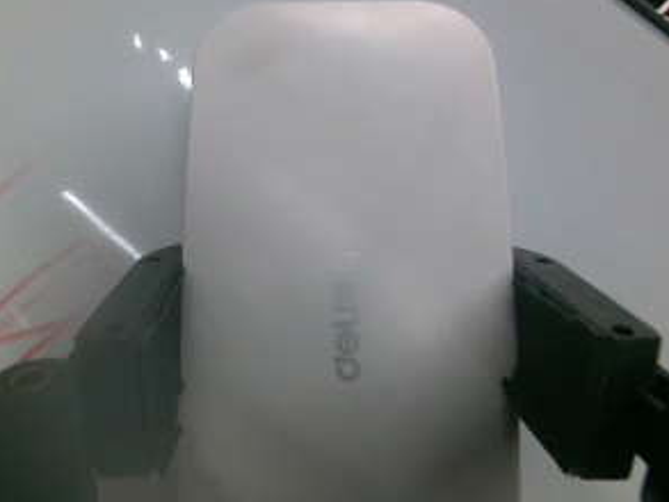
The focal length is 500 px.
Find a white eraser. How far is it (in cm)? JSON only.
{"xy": [348, 334], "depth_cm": 8.6}
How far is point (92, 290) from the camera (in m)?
0.119
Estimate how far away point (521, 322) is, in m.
0.086
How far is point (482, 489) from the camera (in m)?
0.085
